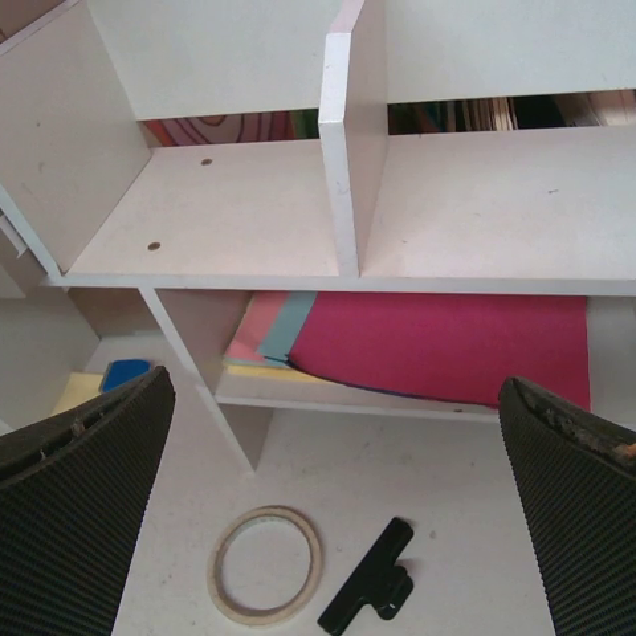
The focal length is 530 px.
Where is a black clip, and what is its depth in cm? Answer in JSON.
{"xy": [378, 583], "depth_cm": 39.6}
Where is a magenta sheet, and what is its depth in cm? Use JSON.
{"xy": [445, 347], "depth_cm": 38.3}
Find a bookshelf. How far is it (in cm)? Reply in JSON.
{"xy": [628, 217], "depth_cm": 27.9}
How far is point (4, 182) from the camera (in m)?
0.27
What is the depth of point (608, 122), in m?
0.36
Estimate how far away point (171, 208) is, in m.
0.35
